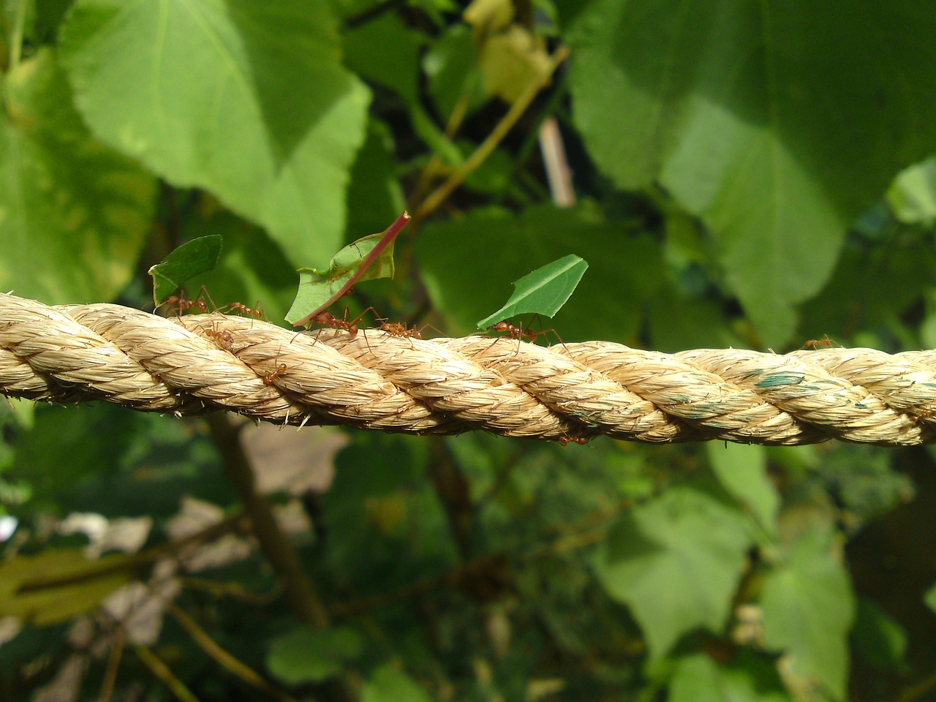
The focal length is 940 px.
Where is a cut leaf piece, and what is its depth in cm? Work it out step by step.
Location: (345, 273)
Endpoints: (287, 316), (410, 218)
Size in the image = sqrt((410 - 287)^2 + (316 - 218)^2) = 157 px
Real size: about 2.1 cm
Depth = focal length * real size / size in the image = 940 * 2.1 / 157 = 12.6 cm
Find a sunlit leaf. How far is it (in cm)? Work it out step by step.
Location: (542, 290)
Endpoints: (478, 327), (586, 262)
Size in the image = sqrt((586 - 478)^2 + (327 - 262)^2) = 126 px
Real size: about 1.6 cm
Depth = focal length * real size / size in the image = 940 * 1.6 / 126 = 11.9 cm
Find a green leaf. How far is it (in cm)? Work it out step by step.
Location: (534, 249)
Endpoints: (415, 253), (665, 277)
Size in the image = sqrt((665 - 415)^2 + (277 - 253)^2) = 251 px
Real size: about 6.3 cm
Depth = focal length * real size / size in the image = 940 * 6.3 / 251 = 23.6 cm
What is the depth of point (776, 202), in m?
0.20
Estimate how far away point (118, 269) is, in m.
0.20
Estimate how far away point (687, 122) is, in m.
0.21
